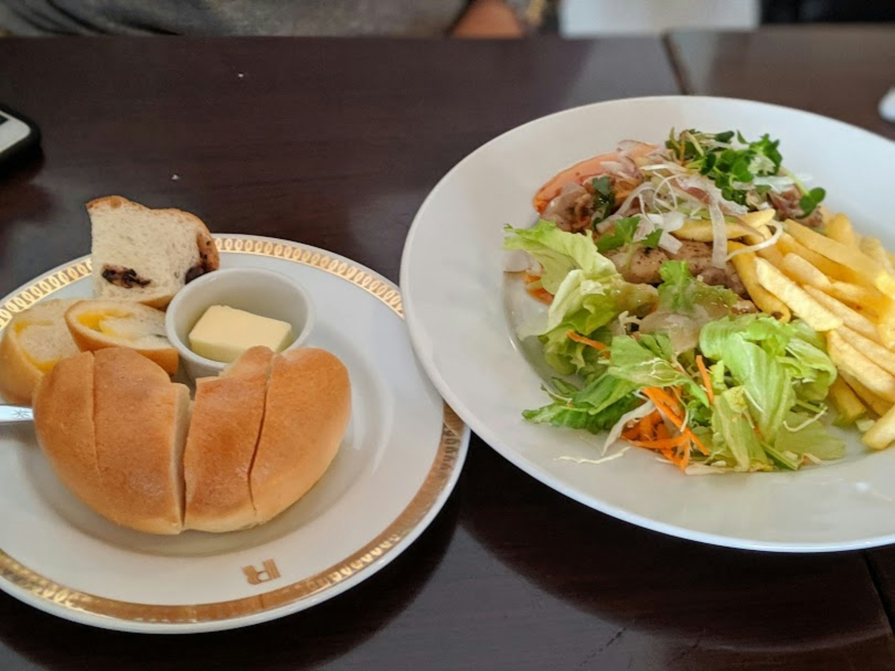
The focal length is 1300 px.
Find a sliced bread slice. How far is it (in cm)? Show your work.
Pixel: (146, 250)
Edges: (92, 242), (219, 262)
Size in pixels = sqrt((219 - 92)**2 + (262 - 242)**2) = 129 px
Actual size ~ 6.0 cm
Distance from the camera = focal length * actual size / size in pixels = 1300 * 6.0 / 129 = 60.5 cm
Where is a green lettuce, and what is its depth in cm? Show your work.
Pixel: (577, 291)
Edges: (547, 221), (593, 364)
Size in pixels = sqrt((593 - 547)**2 + (364 - 221)**2) = 150 px
Actual size ~ 7.1 cm
Distance from the camera = focal length * actual size / size in pixels = 1300 * 7.1 / 150 = 61.5 cm
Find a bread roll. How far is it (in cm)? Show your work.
Pixel: (223, 441)
Edges: (40, 441), (344, 430)
Size in pixels = sqrt((344 - 40)**2 + (441 - 430)**2) = 304 px
Actual size ~ 11.7 cm
Distance from the camera = focal length * actual size / size in pixels = 1300 * 11.7 / 304 = 50.0 cm
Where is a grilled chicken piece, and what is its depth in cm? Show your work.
Pixel: (686, 253)
Edges: (606, 255), (738, 277)
Size in pixels = sqrt((738 - 606)**2 + (277 - 255)**2) = 134 px
Actual size ~ 6.6 cm
Distance from the camera = focal length * actual size / size in pixels = 1300 * 6.6 / 134 = 64.0 cm
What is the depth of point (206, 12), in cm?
82.1
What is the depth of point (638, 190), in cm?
65.8
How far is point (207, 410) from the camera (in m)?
0.503
